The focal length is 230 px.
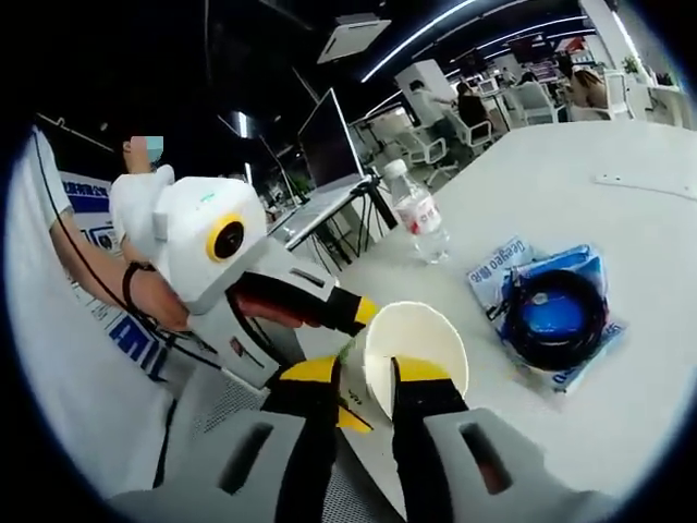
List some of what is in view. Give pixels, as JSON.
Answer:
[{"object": "dark cable coil", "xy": [559, 318]}]

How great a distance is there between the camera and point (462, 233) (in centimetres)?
39.2

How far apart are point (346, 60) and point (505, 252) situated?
5191 millimetres

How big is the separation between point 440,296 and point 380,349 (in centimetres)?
22.0

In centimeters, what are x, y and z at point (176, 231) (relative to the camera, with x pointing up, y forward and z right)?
(1.1, 8.1, -8.4)

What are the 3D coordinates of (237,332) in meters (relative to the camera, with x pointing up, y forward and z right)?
(-0.046, 0.117, -0.072)

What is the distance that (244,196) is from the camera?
0.105 metres

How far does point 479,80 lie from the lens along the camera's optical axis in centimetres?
233.4

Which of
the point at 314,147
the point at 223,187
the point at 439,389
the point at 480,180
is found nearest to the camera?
the point at 439,389

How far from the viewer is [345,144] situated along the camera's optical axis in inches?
19.48

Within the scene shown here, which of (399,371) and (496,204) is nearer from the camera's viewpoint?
(399,371)

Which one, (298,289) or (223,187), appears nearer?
(223,187)

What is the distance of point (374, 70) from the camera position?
13.104 feet

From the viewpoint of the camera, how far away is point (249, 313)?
0.554ft

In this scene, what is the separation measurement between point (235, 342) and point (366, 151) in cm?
547.7

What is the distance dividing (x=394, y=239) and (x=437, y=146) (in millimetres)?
2810

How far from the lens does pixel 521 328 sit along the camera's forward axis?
0.163 meters

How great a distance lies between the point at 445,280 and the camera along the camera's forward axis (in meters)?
0.320
